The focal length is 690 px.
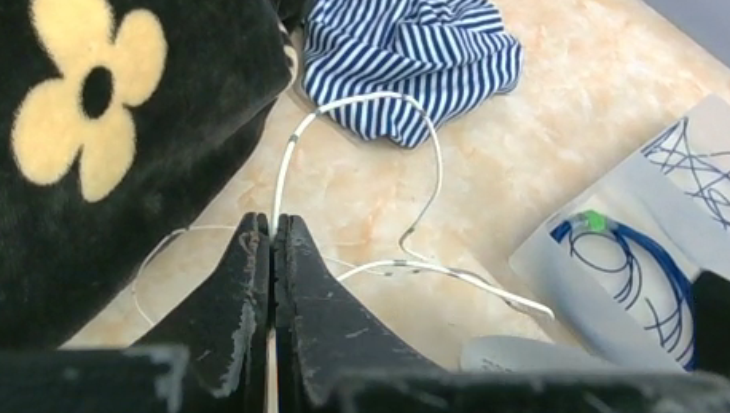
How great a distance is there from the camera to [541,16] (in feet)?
2.569

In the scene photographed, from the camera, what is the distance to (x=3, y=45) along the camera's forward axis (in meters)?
0.265

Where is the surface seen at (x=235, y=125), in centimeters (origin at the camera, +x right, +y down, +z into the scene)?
(-8.8, -5.4, 45.3)

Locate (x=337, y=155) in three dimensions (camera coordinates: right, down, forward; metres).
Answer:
(-0.025, -0.044, 0.586)

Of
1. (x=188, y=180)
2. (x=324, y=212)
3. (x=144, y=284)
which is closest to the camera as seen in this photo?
(x=188, y=180)

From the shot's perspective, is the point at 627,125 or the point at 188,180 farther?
the point at 627,125

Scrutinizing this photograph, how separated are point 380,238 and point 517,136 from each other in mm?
193

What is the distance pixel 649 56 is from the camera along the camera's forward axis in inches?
31.48

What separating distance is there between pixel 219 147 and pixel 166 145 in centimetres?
8.5

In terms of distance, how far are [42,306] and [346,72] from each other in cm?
35.8

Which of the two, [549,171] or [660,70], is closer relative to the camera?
[549,171]

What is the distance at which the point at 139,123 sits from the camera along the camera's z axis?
34.6 cm

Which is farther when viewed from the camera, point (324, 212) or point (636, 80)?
point (636, 80)

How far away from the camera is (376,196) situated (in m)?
0.575

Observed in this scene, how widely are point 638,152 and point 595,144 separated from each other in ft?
0.124

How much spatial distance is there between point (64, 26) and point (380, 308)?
314mm

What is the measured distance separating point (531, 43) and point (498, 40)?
0.324 ft

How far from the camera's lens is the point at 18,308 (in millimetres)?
297

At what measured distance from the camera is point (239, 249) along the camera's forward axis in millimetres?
119

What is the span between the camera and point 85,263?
339 millimetres

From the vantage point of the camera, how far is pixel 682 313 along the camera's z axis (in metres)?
0.601

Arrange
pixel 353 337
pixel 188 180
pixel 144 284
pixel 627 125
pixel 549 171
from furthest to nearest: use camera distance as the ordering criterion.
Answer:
pixel 627 125, pixel 549 171, pixel 144 284, pixel 188 180, pixel 353 337

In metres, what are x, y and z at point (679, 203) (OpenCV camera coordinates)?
(0.285, -0.005, 0.673)
